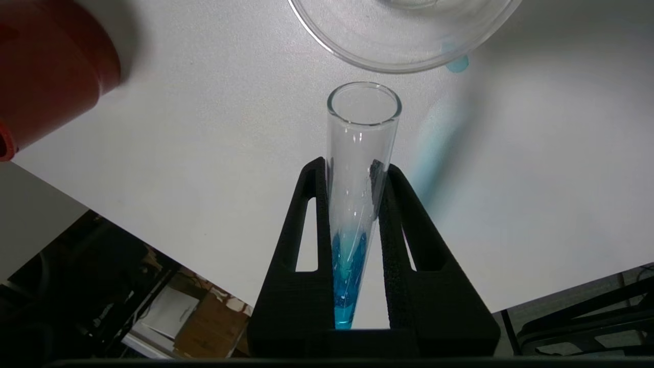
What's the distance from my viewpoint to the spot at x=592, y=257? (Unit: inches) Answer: 8.1 inches
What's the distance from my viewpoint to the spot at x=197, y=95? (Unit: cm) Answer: 23.6 centimetres
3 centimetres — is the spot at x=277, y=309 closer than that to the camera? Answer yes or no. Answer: no
